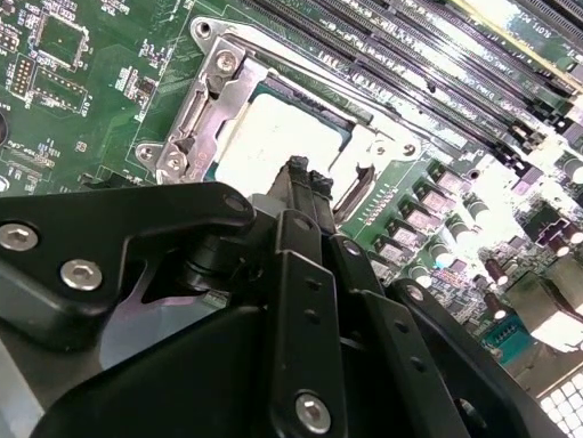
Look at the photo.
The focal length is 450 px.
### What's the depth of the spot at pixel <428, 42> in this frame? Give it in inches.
6.6 inches

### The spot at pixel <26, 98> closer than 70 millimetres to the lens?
Nope

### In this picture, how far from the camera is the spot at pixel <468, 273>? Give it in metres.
0.225 metres

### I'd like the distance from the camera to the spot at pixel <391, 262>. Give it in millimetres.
218 millimetres

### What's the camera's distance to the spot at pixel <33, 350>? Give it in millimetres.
66 millimetres

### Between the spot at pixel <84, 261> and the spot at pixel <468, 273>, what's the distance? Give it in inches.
7.7 inches

